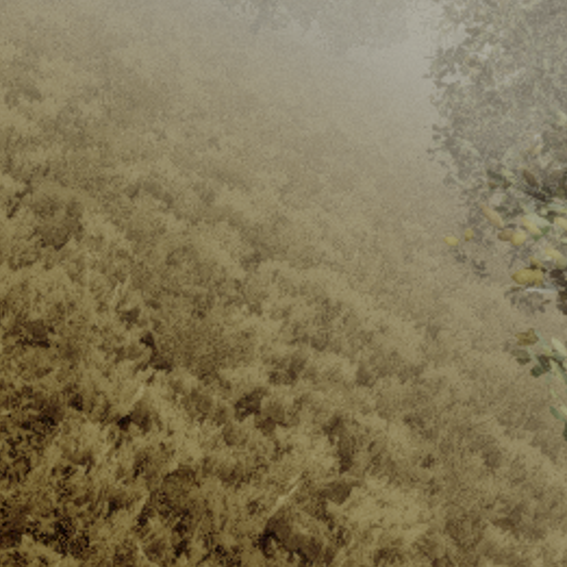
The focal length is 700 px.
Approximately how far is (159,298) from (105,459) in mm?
2072

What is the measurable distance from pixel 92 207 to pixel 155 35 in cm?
1294

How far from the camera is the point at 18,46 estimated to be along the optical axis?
10.2m

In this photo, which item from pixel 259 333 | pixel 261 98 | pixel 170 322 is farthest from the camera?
pixel 261 98

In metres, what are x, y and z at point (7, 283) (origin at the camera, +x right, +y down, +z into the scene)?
(-2.19, -0.01, 5.26)

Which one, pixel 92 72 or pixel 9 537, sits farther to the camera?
pixel 92 72

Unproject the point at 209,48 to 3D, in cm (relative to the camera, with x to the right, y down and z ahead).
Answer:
(-208, -638, 1836)

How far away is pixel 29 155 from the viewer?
746 centimetres

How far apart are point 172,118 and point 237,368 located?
700cm

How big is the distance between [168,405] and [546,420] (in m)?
4.53

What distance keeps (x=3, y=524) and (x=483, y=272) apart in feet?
30.4

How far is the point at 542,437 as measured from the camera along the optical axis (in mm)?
7763

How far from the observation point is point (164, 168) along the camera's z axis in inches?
349

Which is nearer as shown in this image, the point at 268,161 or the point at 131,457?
the point at 131,457

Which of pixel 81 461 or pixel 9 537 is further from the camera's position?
pixel 81 461

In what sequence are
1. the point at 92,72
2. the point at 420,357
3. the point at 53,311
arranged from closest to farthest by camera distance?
the point at 53,311 → the point at 420,357 → the point at 92,72

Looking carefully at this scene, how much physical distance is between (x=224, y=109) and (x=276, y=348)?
8468 millimetres

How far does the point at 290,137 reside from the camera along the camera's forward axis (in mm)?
13800

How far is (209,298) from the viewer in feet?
22.9

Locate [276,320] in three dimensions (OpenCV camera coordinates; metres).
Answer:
(-0.11, 0.34, 6.84)

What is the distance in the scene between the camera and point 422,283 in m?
10.1

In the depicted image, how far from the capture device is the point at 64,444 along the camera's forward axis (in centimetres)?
414

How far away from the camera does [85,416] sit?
14.6 feet
